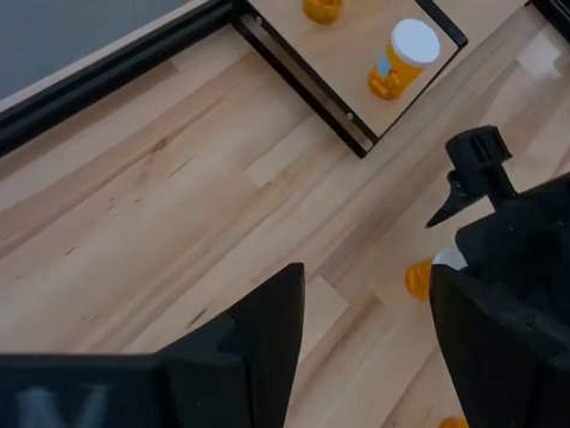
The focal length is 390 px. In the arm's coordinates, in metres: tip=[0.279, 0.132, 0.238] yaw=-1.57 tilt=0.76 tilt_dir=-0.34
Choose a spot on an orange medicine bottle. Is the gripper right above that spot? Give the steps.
Orange medicine bottle: at (413, 46)
Spot straight below the gripper: (265, 336)
Error right in the image ~ 0.094 m
Error up in the image ~ 0.230 m
Image right, in the arm's axes = (cos(yaw), sin(yaw)) = (cos(-1.57), sin(-1.57)) = (0.001, -1.000)
Image up, in the arm's axes = (-sin(yaw), cos(yaw)) = (1.000, 0.001)
Move = error right * image right + error up * image up = 0.094 * (0.001, -1.000) + 0.230 * (1.000, 0.001) = (0.230, -0.094) m
Target = tip + move = (0.279, 0.132) + (0.230, -0.094) = (0.509, 0.038) m
Distance to move = sqrt(0.230**2 + (-0.094)**2) = 0.248 m
Lined up (within 0.02 m)? 0.248 >= 0.02, so no
